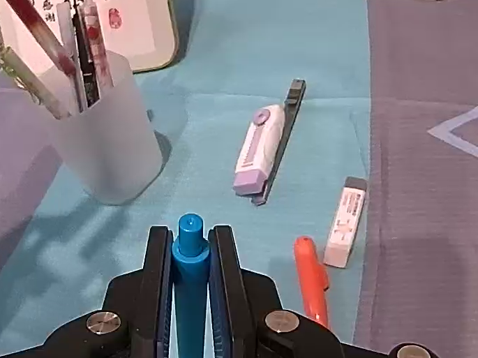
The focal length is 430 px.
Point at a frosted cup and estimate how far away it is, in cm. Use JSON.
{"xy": [108, 144], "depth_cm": 28.2}
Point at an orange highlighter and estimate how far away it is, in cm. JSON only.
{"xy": [310, 269], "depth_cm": 24.1}
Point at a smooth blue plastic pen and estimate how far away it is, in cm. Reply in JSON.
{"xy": [190, 248], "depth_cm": 10.8}
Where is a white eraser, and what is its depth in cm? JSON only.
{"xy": [340, 235], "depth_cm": 25.3}
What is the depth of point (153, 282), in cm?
9.3
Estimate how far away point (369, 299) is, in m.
0.227
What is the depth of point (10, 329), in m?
0.259
